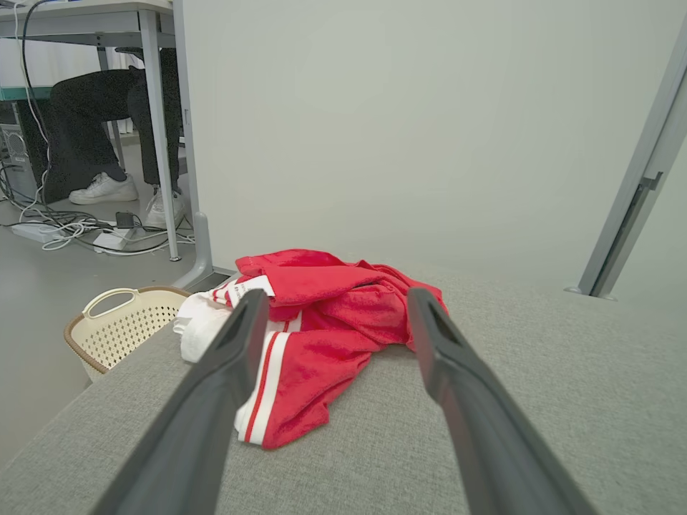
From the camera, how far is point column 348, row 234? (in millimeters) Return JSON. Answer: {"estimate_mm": 877}
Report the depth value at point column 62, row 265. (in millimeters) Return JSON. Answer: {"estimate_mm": 1191}
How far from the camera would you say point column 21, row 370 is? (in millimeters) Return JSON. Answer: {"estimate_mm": 763}
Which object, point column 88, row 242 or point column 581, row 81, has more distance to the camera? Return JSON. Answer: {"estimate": "point column 88, row 242"}
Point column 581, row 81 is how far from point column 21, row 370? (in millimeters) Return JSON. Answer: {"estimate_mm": 1299}
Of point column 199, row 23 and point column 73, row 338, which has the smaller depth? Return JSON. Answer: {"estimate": "point column 73, row 338"}
